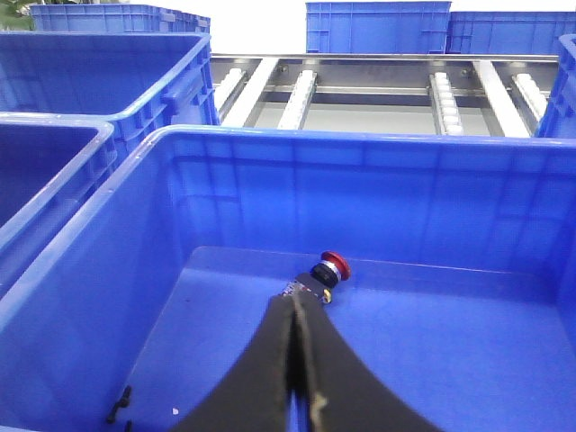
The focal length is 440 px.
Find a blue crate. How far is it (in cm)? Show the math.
Pixel: (363, 27)
Endpoints: (307, 28), (447, 26)
Apparent size = √((447 − 307)² + (28 − 26)²) = 140 px
Actual size ≈ 41.7 cm
Distance from the camera = focal length × actual size / apparent size = 440 × 41.7 / 140 = 131.1 cm
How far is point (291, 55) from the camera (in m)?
1.100
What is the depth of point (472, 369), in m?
0.400
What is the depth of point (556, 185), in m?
0.417
